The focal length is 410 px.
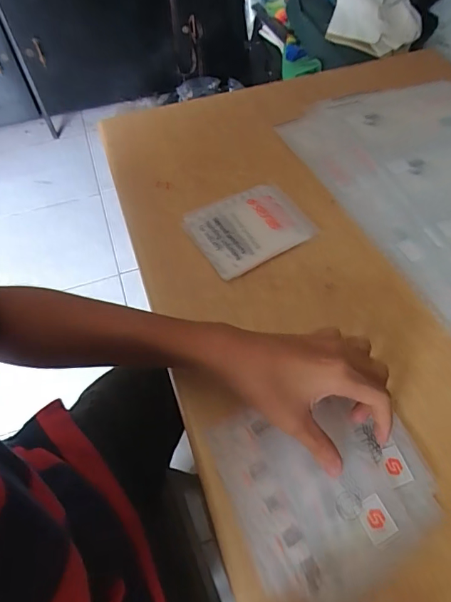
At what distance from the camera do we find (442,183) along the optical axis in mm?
492

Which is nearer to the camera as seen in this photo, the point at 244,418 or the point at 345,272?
the point at 244,418

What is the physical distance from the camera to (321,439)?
316 millimetres

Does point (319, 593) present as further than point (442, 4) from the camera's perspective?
No

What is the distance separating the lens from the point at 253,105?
59.7cm

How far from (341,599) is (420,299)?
26.8cm

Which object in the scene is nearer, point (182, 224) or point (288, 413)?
point (288, 413)

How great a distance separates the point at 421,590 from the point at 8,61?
177.5 cm

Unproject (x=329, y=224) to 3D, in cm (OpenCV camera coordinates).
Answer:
(12.2, -9.1, 47.4)

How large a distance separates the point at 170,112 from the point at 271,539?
21.19 inches

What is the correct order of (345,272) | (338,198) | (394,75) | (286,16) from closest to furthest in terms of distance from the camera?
(345,272) → (338,198) → (394,75) → (286,16)

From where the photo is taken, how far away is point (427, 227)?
458 millimetres

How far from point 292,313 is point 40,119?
1.703 meters

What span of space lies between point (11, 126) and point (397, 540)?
1.927 m

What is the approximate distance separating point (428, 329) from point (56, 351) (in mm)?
342

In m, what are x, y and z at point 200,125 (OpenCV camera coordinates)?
(-0.035, -0.250, 0.573)

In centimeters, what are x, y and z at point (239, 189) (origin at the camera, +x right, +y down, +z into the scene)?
(1.8, -14.0, 50.5)

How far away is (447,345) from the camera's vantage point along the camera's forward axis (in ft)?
1.273

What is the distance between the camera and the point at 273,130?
56.4cm

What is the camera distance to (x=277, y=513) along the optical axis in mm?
321

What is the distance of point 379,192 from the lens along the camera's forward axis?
1.611 ft

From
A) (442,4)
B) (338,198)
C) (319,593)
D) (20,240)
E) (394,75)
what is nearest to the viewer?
(319,593)

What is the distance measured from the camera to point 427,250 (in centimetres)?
44.5
